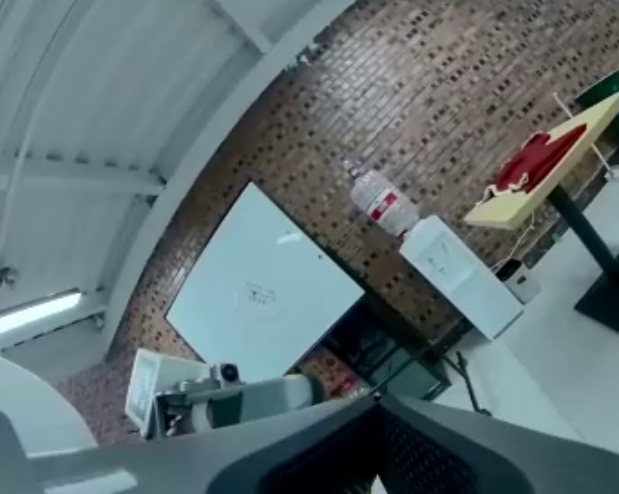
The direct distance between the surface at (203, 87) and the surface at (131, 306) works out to 7.5 ft.
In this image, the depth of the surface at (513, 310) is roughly 4.4 ft.
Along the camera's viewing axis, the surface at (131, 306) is 9.3 ft out.
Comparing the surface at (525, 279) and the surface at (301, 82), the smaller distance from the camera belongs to the surface at (525, 279).
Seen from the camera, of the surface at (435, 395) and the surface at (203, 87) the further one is the surface at (203, 87).
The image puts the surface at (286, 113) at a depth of 6.9 ft.
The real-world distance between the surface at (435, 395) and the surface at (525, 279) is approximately 3.1 ft.
